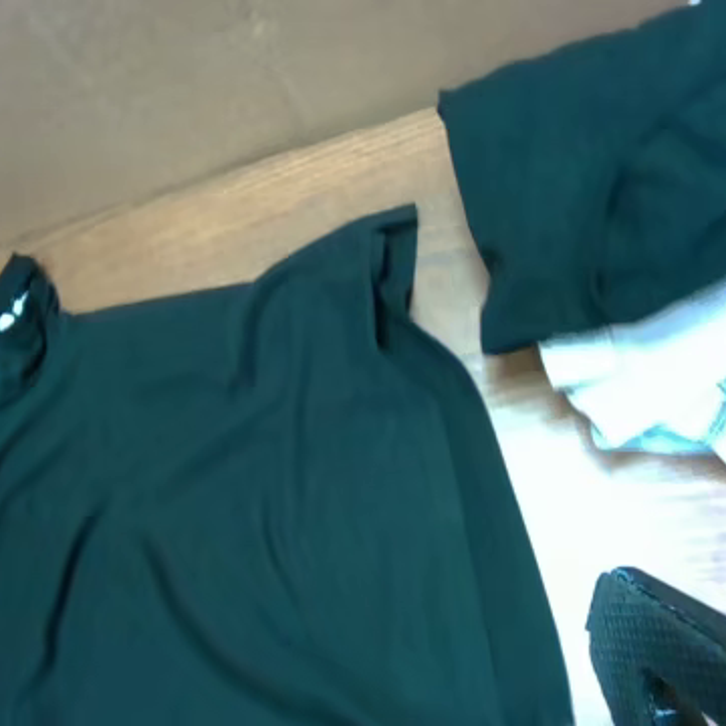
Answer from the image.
Query: L/R offset to the black cloth at [204, 476] from the tips, in cm?
Result: left: 6.4 centimetres
Query: Still short of the black cloth at [204, 476] after the jaws advance 20 centimetres straight ahead?
Result: yes
